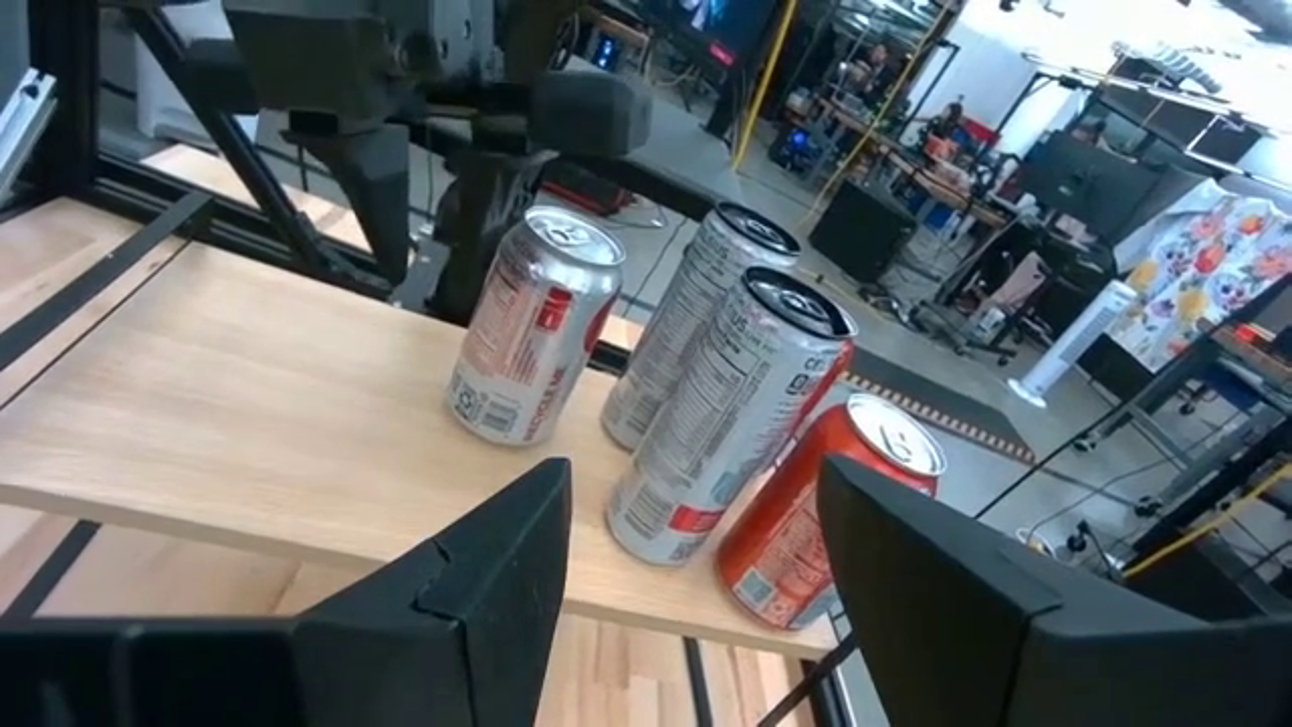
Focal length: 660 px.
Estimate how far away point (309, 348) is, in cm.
35.8
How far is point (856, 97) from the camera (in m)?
4.55
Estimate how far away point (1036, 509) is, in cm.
281.9
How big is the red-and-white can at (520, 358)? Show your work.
Actual span ≈ 13.5 cm
Opposite edges: (486, 438), (582, 214)
Span in the image = sqrt((582 - 486)^2 + (438 - 214)^2) = 244 px
